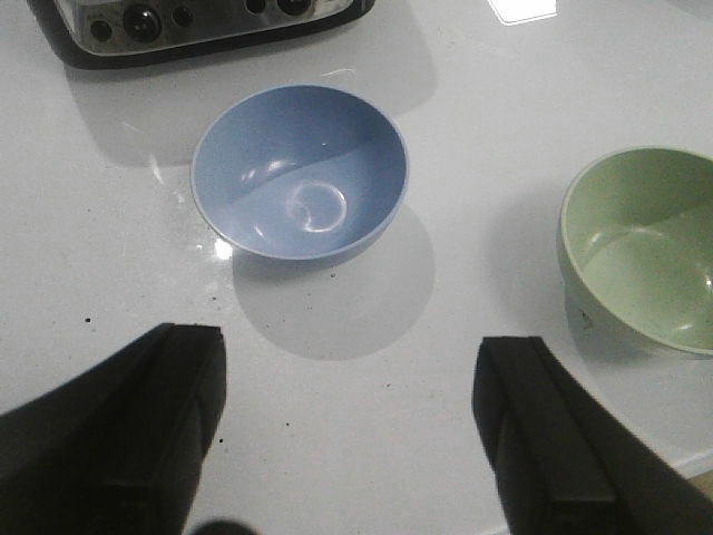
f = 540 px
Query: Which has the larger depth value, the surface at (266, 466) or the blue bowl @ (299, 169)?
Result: I'd go with the blue bowl @ (299, 169).
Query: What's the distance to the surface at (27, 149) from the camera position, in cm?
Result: Its depth is about 41.5 cm.
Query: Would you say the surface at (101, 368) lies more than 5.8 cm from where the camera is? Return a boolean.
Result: true
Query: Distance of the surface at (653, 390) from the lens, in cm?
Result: The surface at (653, 390) sits about 32.5 cm away.
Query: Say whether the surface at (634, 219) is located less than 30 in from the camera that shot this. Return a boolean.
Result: true
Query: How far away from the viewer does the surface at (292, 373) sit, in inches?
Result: It's roughly 13.0 in from the lens.
